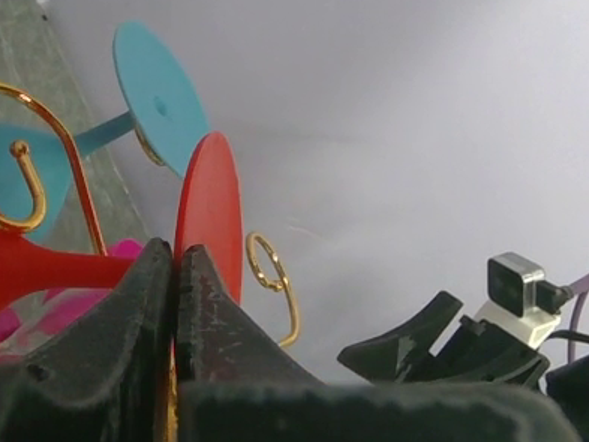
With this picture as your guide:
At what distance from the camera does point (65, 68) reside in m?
0.86

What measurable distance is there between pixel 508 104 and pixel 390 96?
148 mm

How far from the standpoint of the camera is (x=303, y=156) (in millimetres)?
924

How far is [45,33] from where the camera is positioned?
0.84 meters

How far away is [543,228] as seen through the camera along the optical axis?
0.91 meters

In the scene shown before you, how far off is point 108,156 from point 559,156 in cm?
60.5

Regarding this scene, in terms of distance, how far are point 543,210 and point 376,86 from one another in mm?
273

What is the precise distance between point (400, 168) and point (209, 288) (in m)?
0.82

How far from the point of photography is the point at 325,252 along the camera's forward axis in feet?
3.17

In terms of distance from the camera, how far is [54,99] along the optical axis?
0.81 m

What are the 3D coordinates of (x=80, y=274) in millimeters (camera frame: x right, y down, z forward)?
(-58, 15, 169)

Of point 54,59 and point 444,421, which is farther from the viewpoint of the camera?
point 54,59

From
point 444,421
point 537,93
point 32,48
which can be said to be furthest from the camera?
point 537,93

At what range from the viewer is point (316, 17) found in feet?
2.83

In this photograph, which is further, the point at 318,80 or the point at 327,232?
the point at 327,232

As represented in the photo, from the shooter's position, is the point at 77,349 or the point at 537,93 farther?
the point at 537,93

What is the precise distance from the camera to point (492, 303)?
0.58 meters

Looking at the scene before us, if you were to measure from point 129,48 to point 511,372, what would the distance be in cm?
38.8

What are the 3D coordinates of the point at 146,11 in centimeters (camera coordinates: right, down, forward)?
(-21.3, -30.1, 89.0)

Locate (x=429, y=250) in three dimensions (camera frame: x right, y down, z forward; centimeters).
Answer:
(18.4, 4.0, 94.2)

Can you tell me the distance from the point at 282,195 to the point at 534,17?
0.40m

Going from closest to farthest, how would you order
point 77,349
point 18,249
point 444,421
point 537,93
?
1. point 444,421
2. point 77,349
3. point 18,249
4. point 537,93

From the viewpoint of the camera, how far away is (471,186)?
90.6 cm
